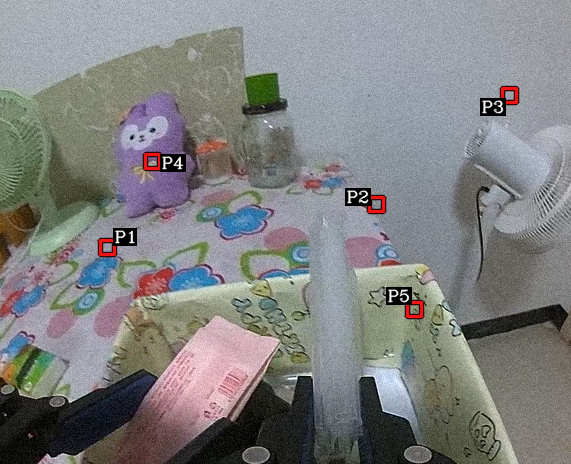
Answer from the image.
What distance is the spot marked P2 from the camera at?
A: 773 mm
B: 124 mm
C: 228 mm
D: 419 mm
A
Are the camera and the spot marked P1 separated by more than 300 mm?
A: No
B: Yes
B
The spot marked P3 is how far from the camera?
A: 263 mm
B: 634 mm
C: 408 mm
B
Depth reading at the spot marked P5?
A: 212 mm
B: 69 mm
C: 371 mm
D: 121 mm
A
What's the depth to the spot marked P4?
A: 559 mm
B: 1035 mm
A
